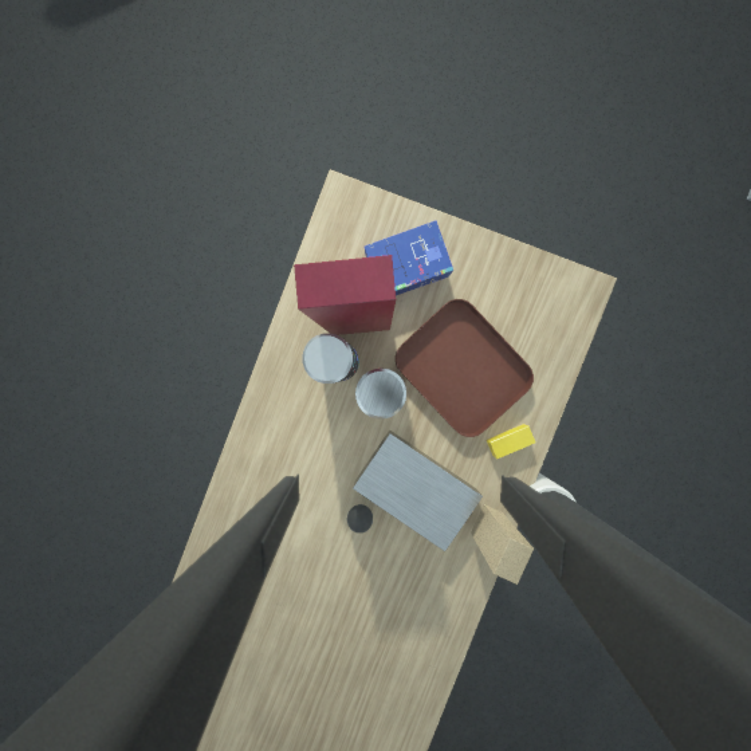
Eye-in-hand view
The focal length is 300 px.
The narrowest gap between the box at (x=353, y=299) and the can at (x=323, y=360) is 12 mm.
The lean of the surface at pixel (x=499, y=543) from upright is 1 degree.
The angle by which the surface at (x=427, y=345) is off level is 0 degrees.
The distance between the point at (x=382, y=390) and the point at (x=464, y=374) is 184 mm.
